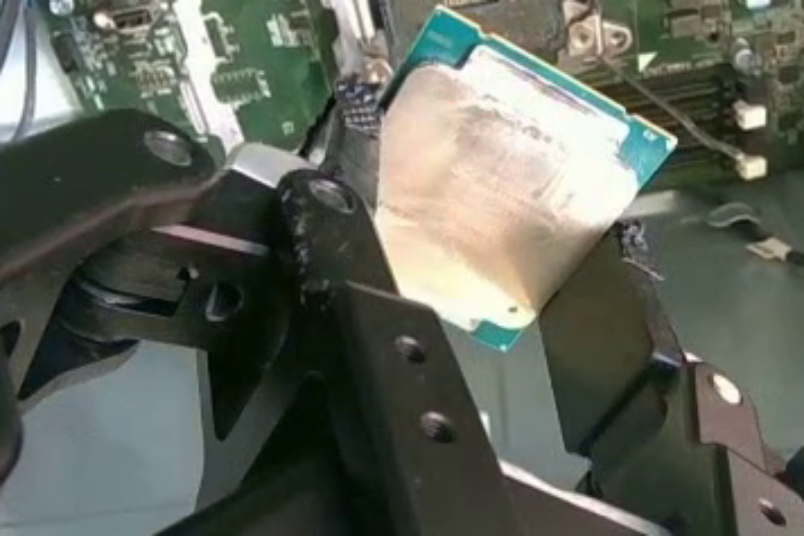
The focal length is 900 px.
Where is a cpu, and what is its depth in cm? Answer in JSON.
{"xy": [497, 184], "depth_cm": 14.3}
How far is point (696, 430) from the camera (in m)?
0.106
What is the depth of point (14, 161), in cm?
8.8
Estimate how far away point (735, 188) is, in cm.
33.1
